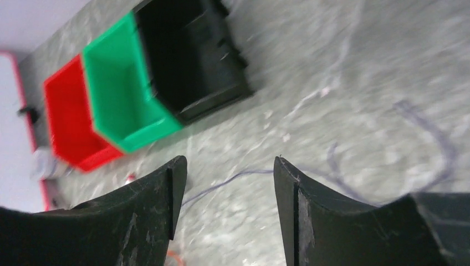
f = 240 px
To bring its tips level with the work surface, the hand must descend 0.179 meters.
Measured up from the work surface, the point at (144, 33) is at 0.075 meters.
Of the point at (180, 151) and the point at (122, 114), the point at (180, 151) is lower.
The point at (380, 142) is 0.000 meters above the work surface.
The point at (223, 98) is 0.036 meters above the work surface.
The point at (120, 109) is 0.036 meters above the work surface.
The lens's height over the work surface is 0.312 meters.
